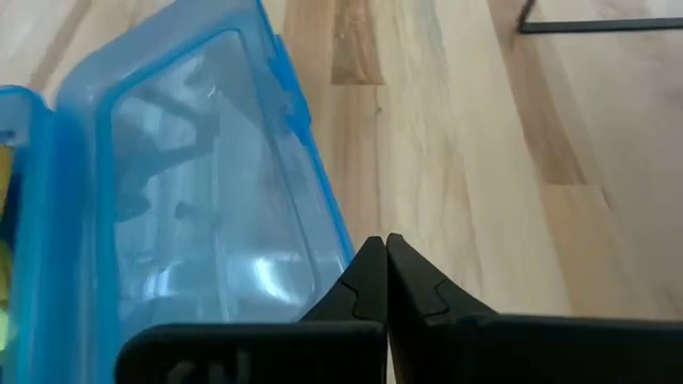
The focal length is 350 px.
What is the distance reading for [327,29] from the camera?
0.285 metres

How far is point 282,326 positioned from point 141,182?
0.221 meters

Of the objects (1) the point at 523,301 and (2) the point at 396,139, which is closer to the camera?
(1) the point at 523,301

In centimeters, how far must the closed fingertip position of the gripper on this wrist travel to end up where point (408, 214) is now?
10.0

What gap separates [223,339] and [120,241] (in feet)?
0.673

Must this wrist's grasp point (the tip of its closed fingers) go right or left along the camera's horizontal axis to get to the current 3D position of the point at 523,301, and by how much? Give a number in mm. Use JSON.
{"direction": "right", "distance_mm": 82}

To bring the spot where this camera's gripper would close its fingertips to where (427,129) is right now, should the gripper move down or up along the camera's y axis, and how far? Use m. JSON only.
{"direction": "up", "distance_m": 0.062}

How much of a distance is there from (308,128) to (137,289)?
0.140 metres

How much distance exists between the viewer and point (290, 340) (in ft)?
0.116

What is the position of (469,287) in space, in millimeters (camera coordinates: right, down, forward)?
(66, 50, 185)

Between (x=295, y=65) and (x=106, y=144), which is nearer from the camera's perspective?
(x=106, y=144)

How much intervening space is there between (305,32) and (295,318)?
222mm

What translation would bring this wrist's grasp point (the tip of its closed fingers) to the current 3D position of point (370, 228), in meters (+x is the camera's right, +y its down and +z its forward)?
(0.004, 0.002, 0.092)

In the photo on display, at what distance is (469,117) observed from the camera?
238 millimetres

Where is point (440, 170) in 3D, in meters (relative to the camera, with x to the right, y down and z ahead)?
(0.059, -0.015, 0.219)

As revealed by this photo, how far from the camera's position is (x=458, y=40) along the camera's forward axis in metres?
0.275

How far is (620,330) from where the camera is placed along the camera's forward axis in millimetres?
35

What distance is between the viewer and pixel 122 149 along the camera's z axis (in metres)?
0.229

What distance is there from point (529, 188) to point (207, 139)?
20.8 centimetres

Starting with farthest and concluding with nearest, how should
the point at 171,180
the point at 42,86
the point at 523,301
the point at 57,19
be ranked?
the point at 57,19
the point at 42,86
the point at 171,180
the point at 523,301

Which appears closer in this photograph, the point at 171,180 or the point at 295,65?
the point at 171,180

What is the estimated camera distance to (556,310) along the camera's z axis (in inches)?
7.00

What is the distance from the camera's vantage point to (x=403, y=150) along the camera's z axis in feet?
0.743

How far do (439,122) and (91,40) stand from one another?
0.949 feet

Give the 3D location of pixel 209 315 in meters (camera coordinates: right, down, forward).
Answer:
(-0.071, 0.064, 0.182)

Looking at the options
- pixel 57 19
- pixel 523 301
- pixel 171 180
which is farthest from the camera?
pixel 57 19

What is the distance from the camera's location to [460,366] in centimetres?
4.8
